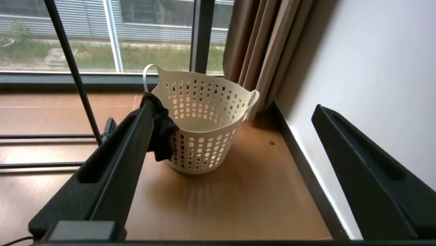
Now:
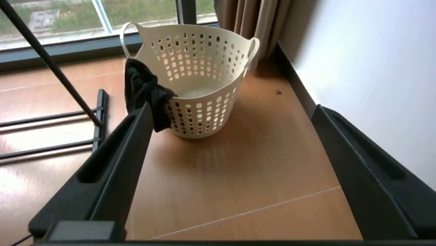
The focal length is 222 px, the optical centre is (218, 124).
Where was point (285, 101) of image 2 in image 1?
[277, 151]
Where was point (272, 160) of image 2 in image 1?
[261, 205]
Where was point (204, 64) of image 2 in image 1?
[208, 108]
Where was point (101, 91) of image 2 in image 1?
[110, 119]
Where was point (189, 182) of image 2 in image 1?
[179, 215]
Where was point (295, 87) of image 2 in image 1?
[287, 139]
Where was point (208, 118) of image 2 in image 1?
[207, 154]
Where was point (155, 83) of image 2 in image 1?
[166, 115]
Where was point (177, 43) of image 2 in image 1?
[188, 87]
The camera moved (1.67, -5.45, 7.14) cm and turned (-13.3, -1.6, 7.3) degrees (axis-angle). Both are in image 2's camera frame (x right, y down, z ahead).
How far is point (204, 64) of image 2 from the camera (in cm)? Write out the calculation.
Match in image 1: (208, 108)
Lens distortion: small
Corrected for the turn = (208, 108) rotated by (13.3, 1.6, -7.3) degrees = (208, 56)
Shift in y = 56 - 64 = -8 px, too small to triangulate
Depth by eye ≈ 100.2 cm
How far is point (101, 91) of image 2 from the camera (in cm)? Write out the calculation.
Match in image 1: (110, 119)
Lens distortion: small
Corrected for the turn = (110, 119) rotated by (13.3, 1.6, -7.3) degrees = (112, 81)
Shift in x = 112 - 101 = 11 px
Pixels from centre = 112 - 218 = -106 px
Depth = (focal length × move right - pixels from centre × move ahead) / shift = (222 × 1.67 - (-106) × 7.14) / 11 = (370.74 - (-756.84)) / 11 = 1127.58 / 11 = 102.5 cm
